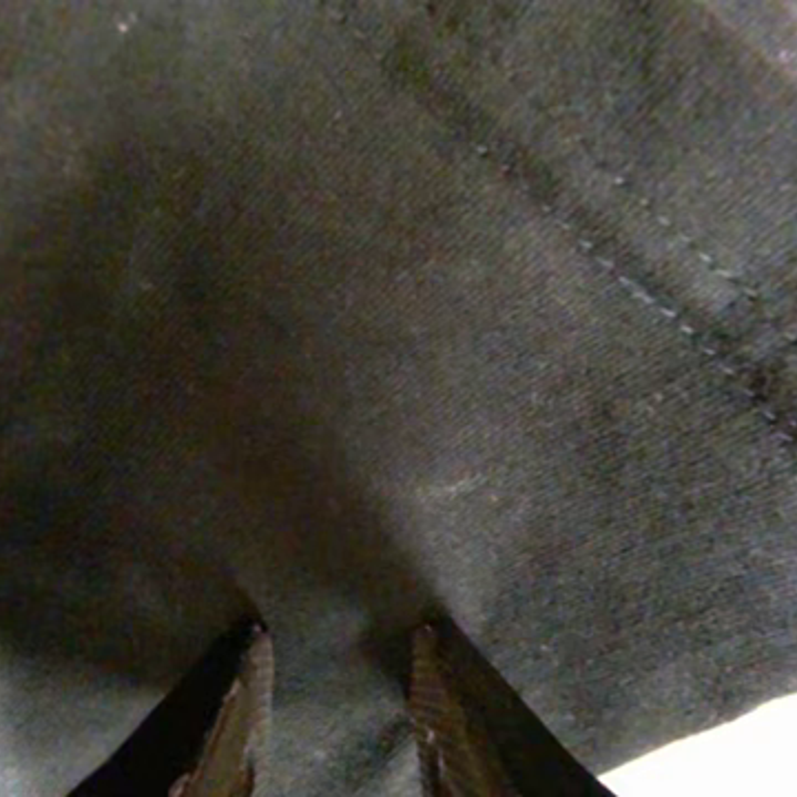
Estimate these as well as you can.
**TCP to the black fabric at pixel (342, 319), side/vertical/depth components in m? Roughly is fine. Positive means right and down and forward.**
0.00, -0.05, 0.00

